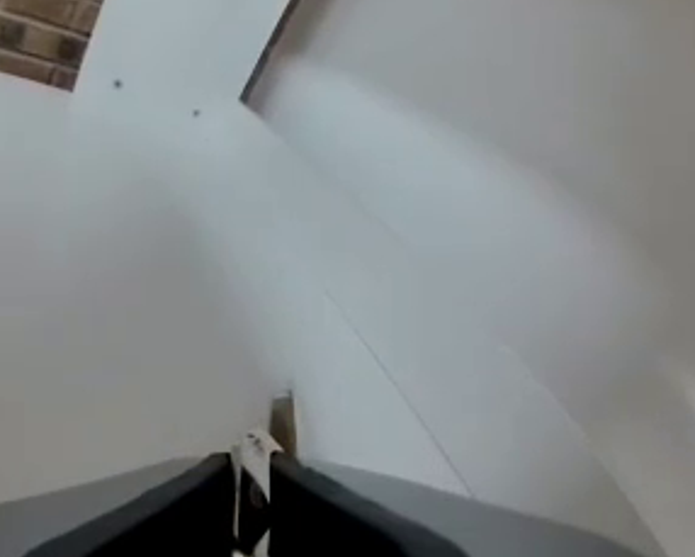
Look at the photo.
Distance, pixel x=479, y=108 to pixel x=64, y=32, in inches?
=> Best guess: 23.8 inches.
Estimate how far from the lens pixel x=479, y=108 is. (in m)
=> Close to 0.365 meters.
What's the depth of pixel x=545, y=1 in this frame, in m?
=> Around 0.318 meters.
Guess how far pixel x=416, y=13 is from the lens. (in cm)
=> Roughly 42.3 centimeters from the viewpoint.
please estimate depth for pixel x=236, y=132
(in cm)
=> Approximately 47.5 centimeters.
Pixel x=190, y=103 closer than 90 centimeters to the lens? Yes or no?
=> Yes
